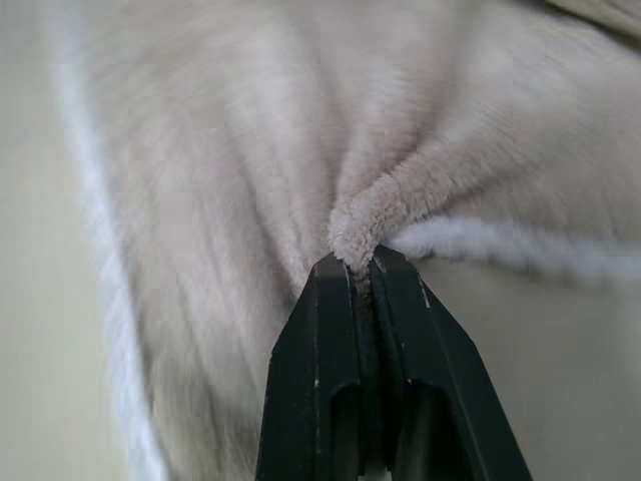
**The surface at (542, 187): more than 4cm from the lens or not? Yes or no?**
yes

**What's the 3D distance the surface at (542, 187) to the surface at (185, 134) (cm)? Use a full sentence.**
The segment joining the surface at (542, 187) and the surface at (185, 134) has a length of 9.2cm.

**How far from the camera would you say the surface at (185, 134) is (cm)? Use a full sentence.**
Along the camera's viewing axis, the surface at (185, 134) is 10.5cm out.

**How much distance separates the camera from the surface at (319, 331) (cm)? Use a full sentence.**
The surface at (319, 331) appears at a camera distance of 6.5cm.

